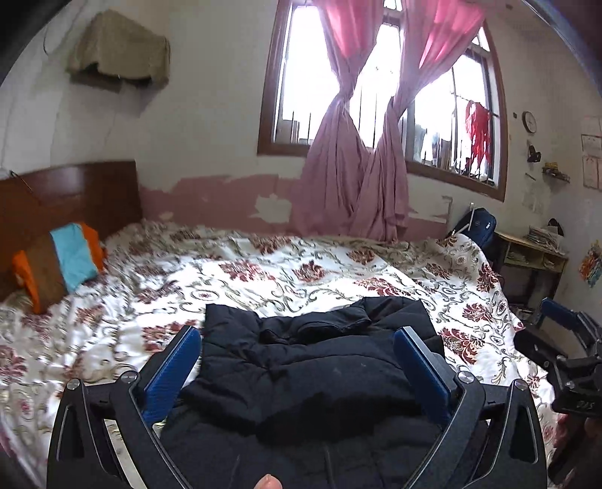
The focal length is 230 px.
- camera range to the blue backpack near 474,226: 1120 mm
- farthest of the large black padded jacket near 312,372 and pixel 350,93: Pixel 350,93
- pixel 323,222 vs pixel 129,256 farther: Pixel 323,222
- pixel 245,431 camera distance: 210 mm
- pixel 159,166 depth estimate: 1267 mm
